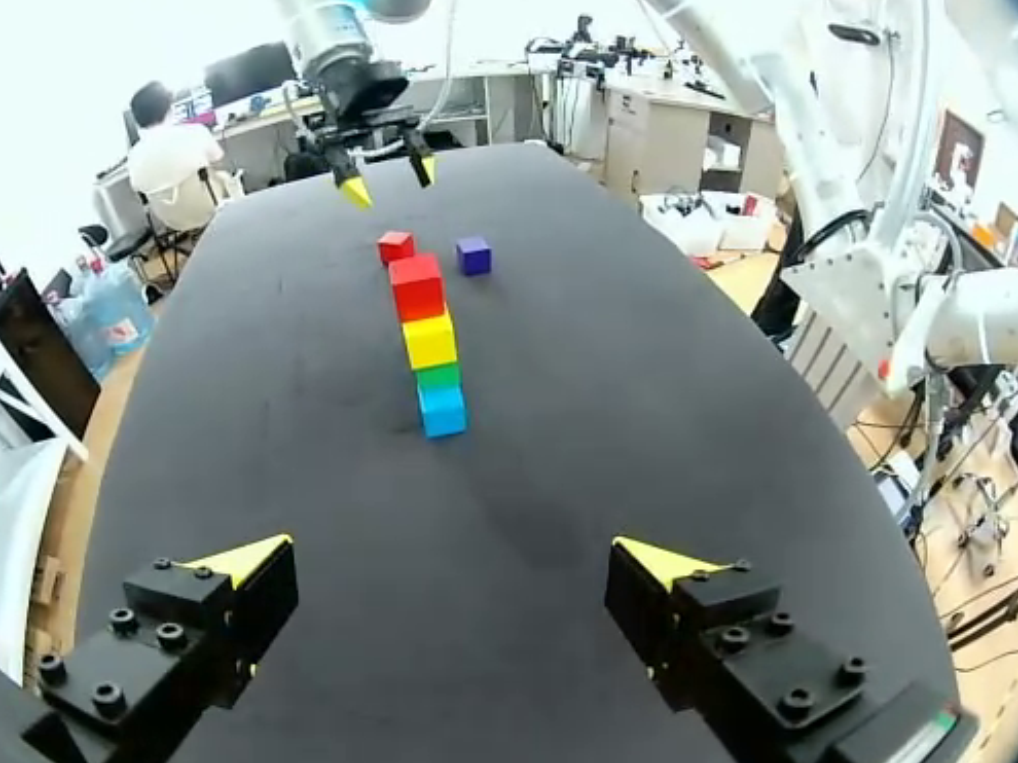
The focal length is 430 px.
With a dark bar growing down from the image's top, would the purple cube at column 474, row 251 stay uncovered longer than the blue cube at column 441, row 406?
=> No.
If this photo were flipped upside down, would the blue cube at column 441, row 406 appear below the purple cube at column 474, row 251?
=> No.
